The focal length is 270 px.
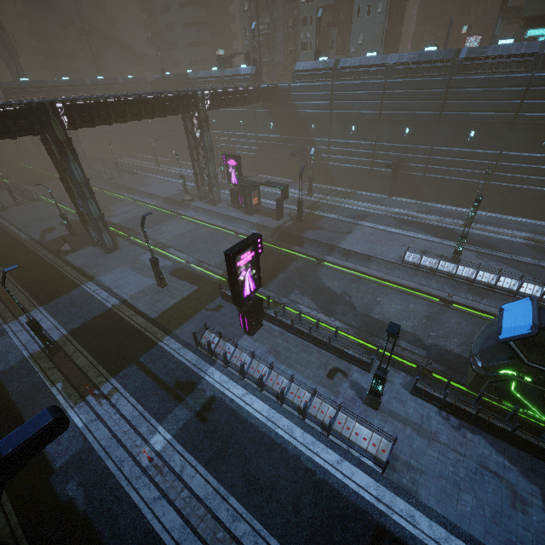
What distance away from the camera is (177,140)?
52.0 m

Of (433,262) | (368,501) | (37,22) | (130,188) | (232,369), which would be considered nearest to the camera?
(368,501)

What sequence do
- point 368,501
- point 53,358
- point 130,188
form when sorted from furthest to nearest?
point 130,188, point 53,358, point 368,501

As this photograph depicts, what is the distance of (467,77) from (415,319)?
76.7 ft

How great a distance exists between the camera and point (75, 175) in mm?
21281

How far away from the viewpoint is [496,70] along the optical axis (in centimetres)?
2386

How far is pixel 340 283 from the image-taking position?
866 inches

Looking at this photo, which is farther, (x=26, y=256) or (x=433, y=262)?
(x=26, y=256)

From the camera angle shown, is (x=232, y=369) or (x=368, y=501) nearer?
(x=368, y=501)

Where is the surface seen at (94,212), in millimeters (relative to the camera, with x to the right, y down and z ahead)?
(-15160, -5102, 23156)

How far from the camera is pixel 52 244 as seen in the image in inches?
1080

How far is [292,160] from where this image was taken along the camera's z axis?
39.5 meters

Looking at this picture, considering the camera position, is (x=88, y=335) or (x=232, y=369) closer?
(x=232, y=369)

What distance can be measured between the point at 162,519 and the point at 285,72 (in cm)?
5855

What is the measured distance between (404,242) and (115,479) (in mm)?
25283

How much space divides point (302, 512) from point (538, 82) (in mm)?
34399

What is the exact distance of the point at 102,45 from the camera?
60125mm

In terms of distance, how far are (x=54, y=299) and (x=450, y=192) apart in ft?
127

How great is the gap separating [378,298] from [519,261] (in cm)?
1194

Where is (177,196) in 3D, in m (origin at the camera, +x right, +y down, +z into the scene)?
(-13.10, -10.51, 37.59)

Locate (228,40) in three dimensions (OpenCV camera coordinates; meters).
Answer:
(-9.93, -52.56, 61.72)

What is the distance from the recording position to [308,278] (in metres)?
22.7

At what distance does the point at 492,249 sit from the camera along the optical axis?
75.3 feet
